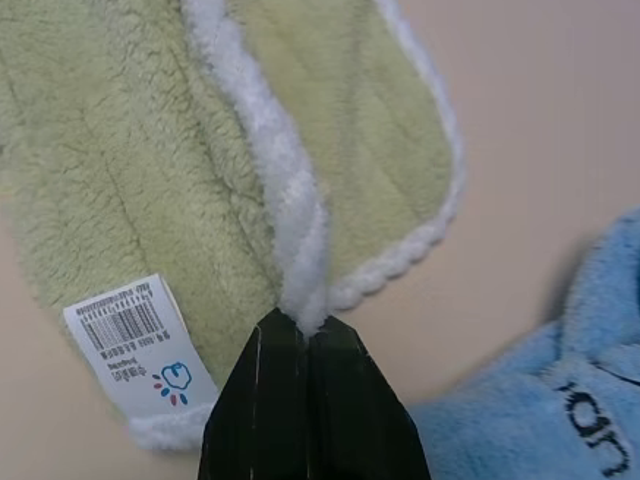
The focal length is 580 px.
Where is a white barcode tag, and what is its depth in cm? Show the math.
Pixel: (139, 349)
Opposite edges: (110, 292), (169, 413)
Apparent size = sqrt((169 - 110)^2 + (413 - 292)^2) = 135 px
True size: about 3.3 cm
Distance = focal length * true size / apparent size = 580 * 3.3 / 135 = 14.2 cm
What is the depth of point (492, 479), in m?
0.13
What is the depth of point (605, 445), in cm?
13.2
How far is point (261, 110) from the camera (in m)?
0.13
